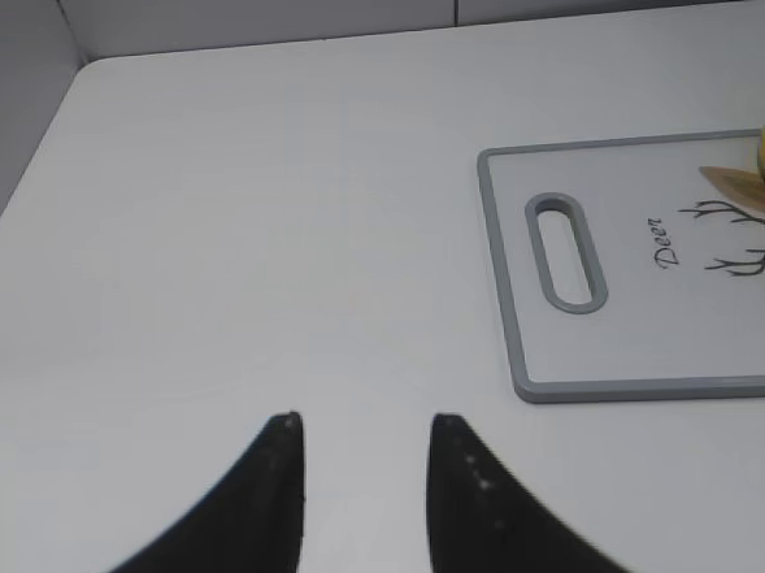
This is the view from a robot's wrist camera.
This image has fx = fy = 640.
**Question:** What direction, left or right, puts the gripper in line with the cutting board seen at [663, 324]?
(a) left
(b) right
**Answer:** (b) right

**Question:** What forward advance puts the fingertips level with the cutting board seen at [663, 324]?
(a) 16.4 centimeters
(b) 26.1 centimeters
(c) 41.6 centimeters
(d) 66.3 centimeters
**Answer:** (b) 26.1 centimeters

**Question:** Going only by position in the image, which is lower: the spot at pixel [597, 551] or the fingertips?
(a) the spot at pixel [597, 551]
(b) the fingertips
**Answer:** (a) the spot at pixel [597, 551]

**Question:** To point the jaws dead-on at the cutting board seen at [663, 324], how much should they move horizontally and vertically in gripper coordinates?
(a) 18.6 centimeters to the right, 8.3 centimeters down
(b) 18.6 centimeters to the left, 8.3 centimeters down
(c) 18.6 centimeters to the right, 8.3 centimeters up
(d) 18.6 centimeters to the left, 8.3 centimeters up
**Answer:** (a) 18.6 centimeters to the right, 8.3 centimeters down

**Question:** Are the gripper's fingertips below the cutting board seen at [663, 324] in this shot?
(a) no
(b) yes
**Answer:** (b) yes

